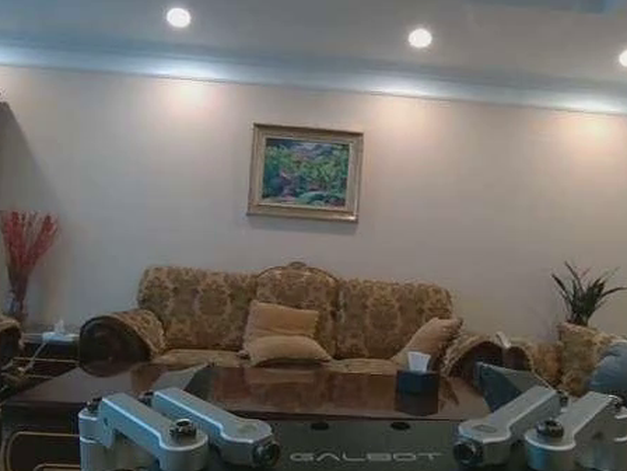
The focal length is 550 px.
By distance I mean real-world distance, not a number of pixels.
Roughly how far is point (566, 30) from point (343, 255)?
2022mm

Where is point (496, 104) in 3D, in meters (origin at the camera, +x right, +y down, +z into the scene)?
(1.357, -0.972, 4.068)

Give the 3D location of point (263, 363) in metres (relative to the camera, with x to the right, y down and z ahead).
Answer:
(-0.259, 0.671, 2.854)

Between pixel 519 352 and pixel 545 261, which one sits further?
pixel 545 261

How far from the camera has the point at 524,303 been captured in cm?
393.5

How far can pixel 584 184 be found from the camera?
159.39 inches

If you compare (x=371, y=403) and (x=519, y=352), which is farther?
(x=519, y=352)

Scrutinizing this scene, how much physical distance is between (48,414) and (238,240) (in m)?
2.303

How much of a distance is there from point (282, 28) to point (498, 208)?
197.6 cm

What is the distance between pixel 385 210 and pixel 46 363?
7.758ft

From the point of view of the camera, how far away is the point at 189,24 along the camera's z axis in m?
3.623

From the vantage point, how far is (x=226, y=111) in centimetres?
394.7

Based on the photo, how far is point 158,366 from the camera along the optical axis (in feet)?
7.676

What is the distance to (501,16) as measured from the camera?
3.246 m

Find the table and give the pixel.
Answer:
(230,398)

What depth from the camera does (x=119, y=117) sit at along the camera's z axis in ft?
12.794

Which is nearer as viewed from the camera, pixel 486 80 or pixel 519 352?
pixel 519 352

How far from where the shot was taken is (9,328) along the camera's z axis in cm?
238.5
